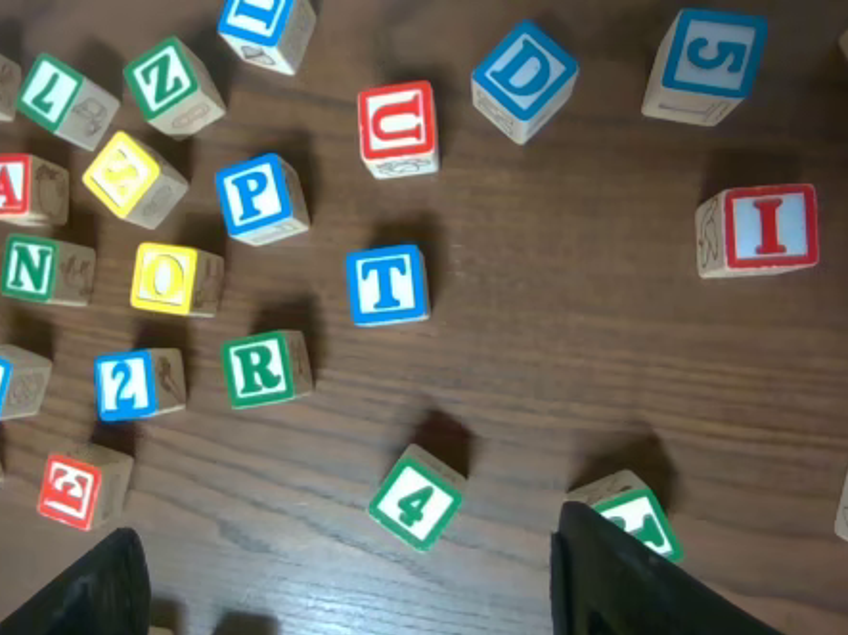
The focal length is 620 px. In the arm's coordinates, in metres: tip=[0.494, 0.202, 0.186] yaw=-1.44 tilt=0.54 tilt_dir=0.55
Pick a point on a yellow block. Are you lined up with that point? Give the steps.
Yellow block: at (123, 173)
Going straight down, the gripper lands at: (433, 443)
Gap right in the picture ≈ -0.137 m
Gap up in the picture ≈ 0.122 m
Picture right, in the arm's axes = (cos(yaw), sin(yaw)) = (cos(-1.44), sin(-1.44)) = (0.130, -0.991)
Picture up, in the arm's axes = (-sin(yaw), cos(yaw)) = (0.991, 0.130)
Move = gap right · picture right + gap up · picture up = -0.137 · (0.130, -0.991) + 0.122 · (0.991, 0.130) = (0.103, 0.152) m
Goal = tip + move = (0.494, 0.202) + (0.103, 0.152) = (0.597, 0.354) m
Length of the move = √(0.103² + 0.152²) = 0.184 m
Lined up (within 0.02 m)? 0.184 ≥ 0.02, so no
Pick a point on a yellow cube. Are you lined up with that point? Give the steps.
Yellow cube: at (178, 270)
Going straight down, the gripper lands at: (433, 443)
Gap right in the picture ≈ -0.109 m
Gap up in the picture ≈ 0.077 m
Picture right, in the arm's axes = (cos(yaw), sin(yaw)) = (cos(-1.44), sin(-1.44)) = (0.130, -0.991)
Picture up, in the arm's axes = (-sin(yaw), cos(yaw)) = (0.991, 0.130)
Move = gap right · picture right + gap up · picture up = -0.109 · (0.130, -0.991) + 0.077 · (0.991, 0.130) = (0.062, 0.118) m
Goal = tip + move = (0.494, 0.202) + (0.062, 0.118) = (0.556, 0.320) m
Length of the move = √(0.062² + 0.118²) = 0.133 m
Lined up (within 0.02 m)? 0.133 ≥ 0.02, so no
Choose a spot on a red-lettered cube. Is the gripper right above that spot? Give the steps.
Red-lettered cube: at (757, 220)
Going straight down, the gripper lands at: (433, 443)
Gap right in the picture ≈ 0.118 m
Gap up in the picture ≈ 0.086 m
Picture right, in the arm's axes = (cos(yaw), sin(yaw)) = (cos(-1.44), sin(-1.44)) = (0.130, -0.991)
Picture up, in the arm's axes = (-sin(yaw), cos(yaw)) = (0.991, 0.130)
Move = gap right · picture right + gap up · picture up = 0.118 · (0.130, -0.991) + 0.086 · (0.991, 0.130) = (0.101, -0.106) m
Goal = tip + move = (0.494, 0.202) + (0.101, -0.106) = (0.595, 0.096) m
Length of the move = √(0.101² + (-0.106)²) = 0.146 m
Lined up (within 0.02 m)? 0.146 ≥ 0.02, so no
